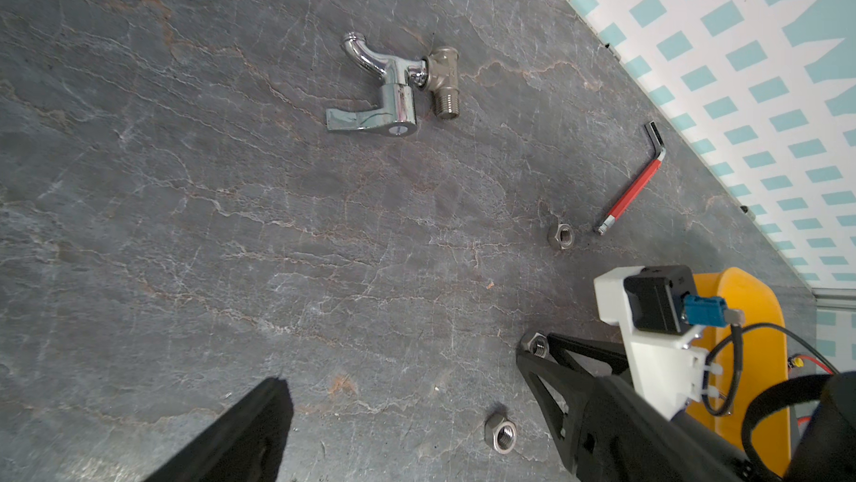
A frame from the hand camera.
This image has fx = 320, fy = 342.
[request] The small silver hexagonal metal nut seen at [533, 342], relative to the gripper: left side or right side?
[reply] right
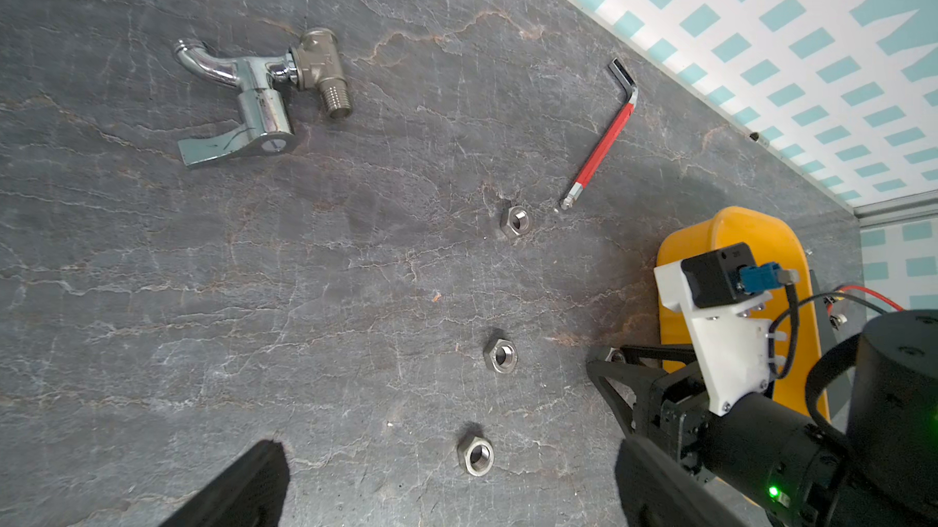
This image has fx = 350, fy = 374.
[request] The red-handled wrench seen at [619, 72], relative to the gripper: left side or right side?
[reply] right
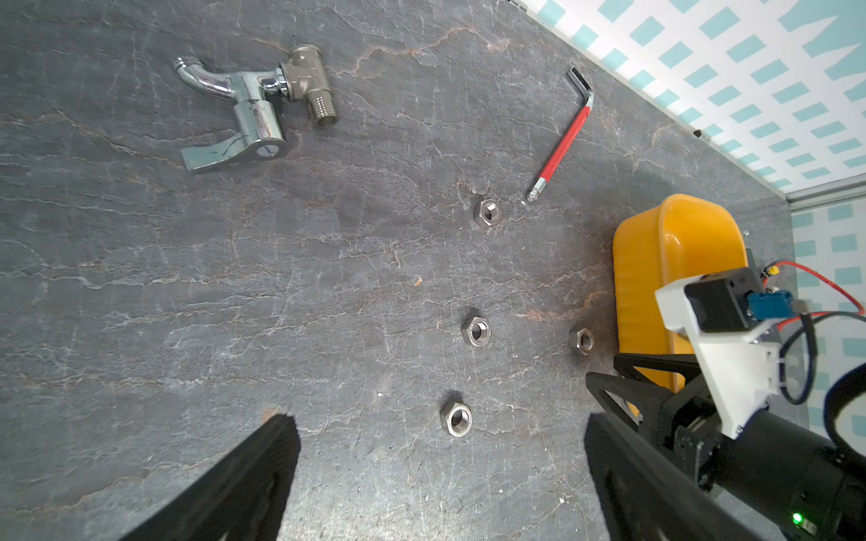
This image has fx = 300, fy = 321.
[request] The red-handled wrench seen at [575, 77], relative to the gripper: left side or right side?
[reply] right
